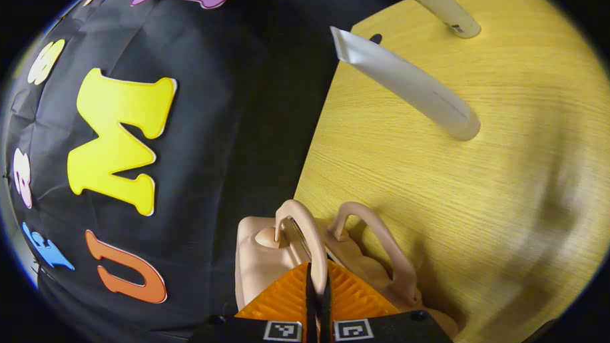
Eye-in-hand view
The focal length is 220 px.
Looking at the point at (264, 100) and the point at (305, 152), the camera sits closer to the point at (264, 100).
Of the point at (259, 77) and the point at (492, 139), the one nearer the lens is the point at (492, 139).
The camera sees the point at (300, 158) at a depth of 48 cm.
Measured point to point, the point at (492, 139) and the point at (305, 152) are 39 cm apart.
